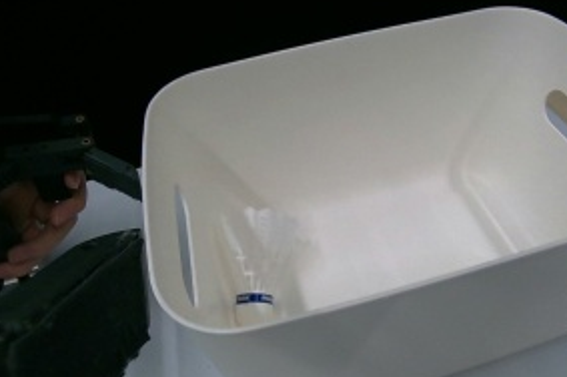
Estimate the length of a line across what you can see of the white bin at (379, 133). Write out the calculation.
Physical span ≈ 21.7 cm
Edge pixels: (394, 28), (477, 363)
Span in pixels = √((477 - 394)² + (363 - 28)²) = 345 px
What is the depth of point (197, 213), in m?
0.28
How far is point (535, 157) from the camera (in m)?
0.32
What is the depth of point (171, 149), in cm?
25.8
